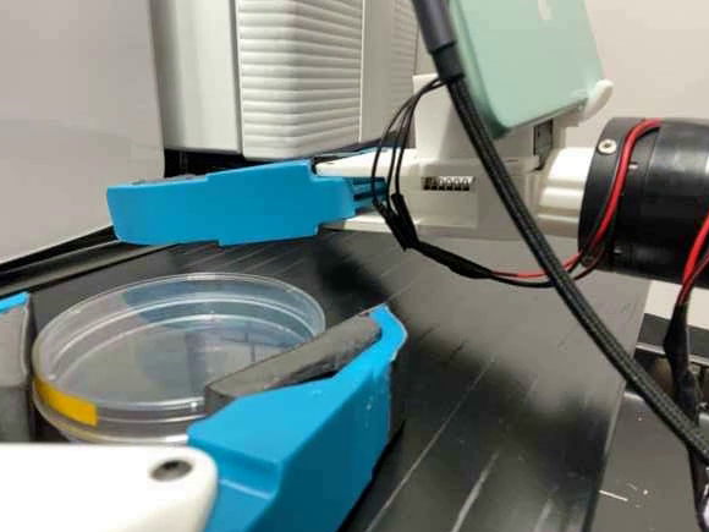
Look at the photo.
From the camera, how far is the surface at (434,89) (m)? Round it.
about 0.21 m

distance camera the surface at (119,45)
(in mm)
about 312 mm

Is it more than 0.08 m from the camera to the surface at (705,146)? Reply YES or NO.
YES

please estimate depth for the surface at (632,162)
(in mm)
about 175 mm

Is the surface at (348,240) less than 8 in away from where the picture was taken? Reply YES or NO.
NO

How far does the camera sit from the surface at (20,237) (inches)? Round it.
about 11 in

